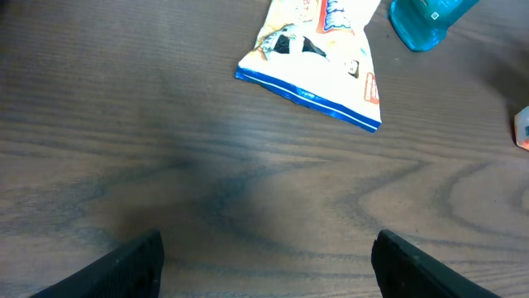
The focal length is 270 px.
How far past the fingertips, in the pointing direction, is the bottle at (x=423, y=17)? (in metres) Roughly 0.267 metres.
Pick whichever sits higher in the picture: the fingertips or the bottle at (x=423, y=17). In the picture, the bottle at (x=423, y=17) appears higher than the fingertips.
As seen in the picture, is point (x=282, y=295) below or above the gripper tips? Point (x=282, y=295) appears below the gripper tips in the picture.
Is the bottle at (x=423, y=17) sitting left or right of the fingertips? Should be right.
